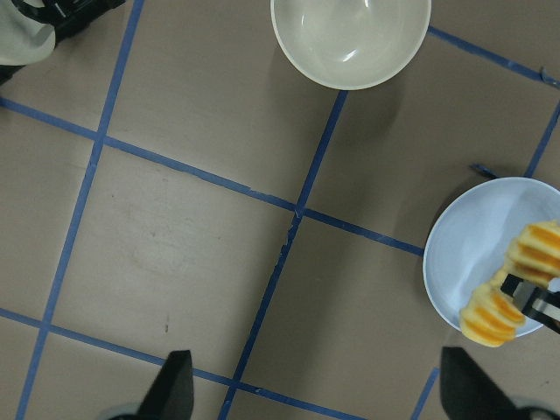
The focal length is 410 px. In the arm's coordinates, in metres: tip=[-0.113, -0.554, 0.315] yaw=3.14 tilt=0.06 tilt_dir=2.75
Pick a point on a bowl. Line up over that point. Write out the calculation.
Bowl: at (346, 44)
Where the gripper would land: (279, 222)
Offset right in the picture: about 0.079 m
Offset up in the picture: about 0.198 m
Picture right, in the arm's axes = (cos(yaw), sin(yaw)) = (cos(3.14), sin(3.14)) = (-1.000, 0.002)
Picture up, in the arm's axes = (-sin(yaw), cos(yaw)) = (-0.002, -1.000)
Move = offset right * picture right + offset up * picture up = 0.079 * (-1.000, 0.002) + 0.198 * (-0.002, -1.000) = (-0.079, -0.198) m
Target = tip + move = (-0.113, -0.554) + (-0.079, -0.198) = (-0.192, -0.752) m
Length of the move = sqrt((-0.079)^2 + (-0.198)^2) = 0.213 m
Already lined up (within 0.02 m)? 0.213 >= 0.02, so no
